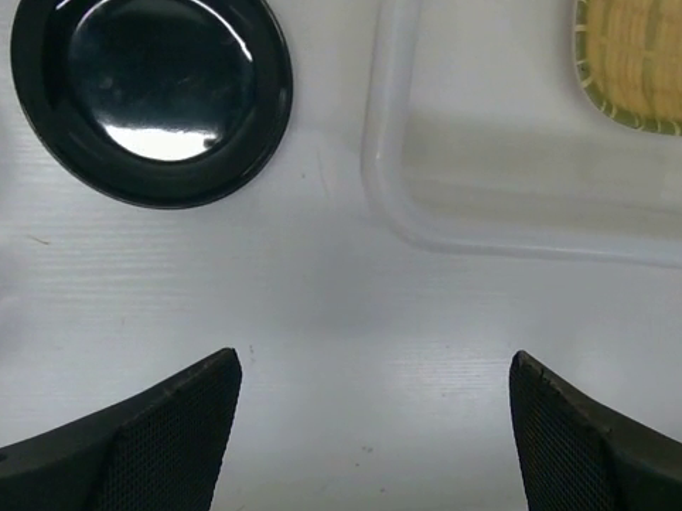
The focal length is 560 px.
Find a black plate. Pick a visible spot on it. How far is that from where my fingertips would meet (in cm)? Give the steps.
Where the fingertips would meet: at (370, 359), depth ≈ 14.9 cm
Black plate: at (153, 71), depth ≈ 32.8 cm
Ahead = object depth - fingertip depth = 32.8 - 14.9 = 17.9 cm
Right of the fingertips ≈ -13.7 cm
Down from the fingertips ≈ -15.1 cm
Distance = sqrt(ahead^2 + right^2 + down^2) = sqrt(17.9^2 + (-13.7)^2 + (-15.1)^2) = 27.1 cm
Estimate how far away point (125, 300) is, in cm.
35.8
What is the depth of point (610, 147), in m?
0.430
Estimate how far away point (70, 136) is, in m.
0.321
